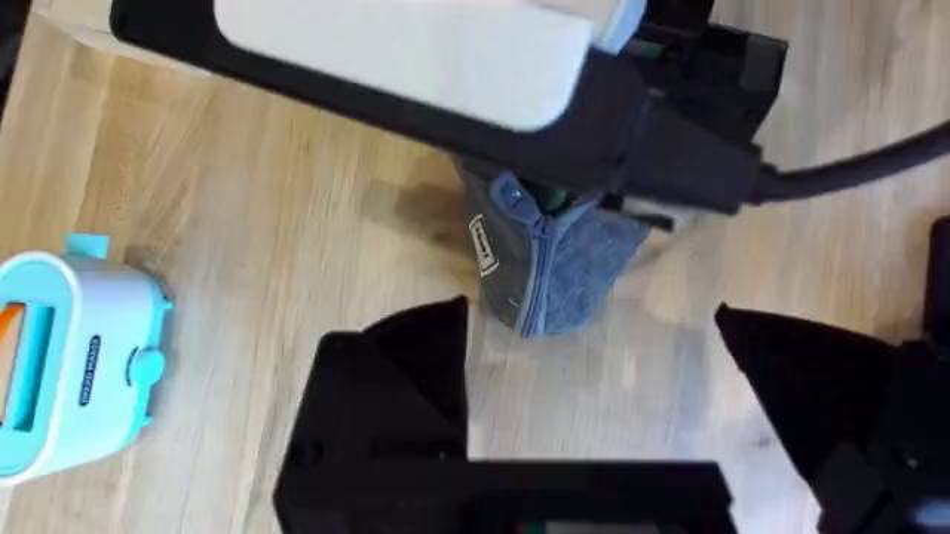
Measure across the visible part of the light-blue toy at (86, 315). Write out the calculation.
Physical span ≈ 14.6 cm
Opposite edges: (86, 235), (86, 463)
Span in the image = 463 - 235 = 228 px
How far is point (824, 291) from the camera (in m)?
0.36
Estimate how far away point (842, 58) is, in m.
0.38
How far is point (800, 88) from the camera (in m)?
0.38
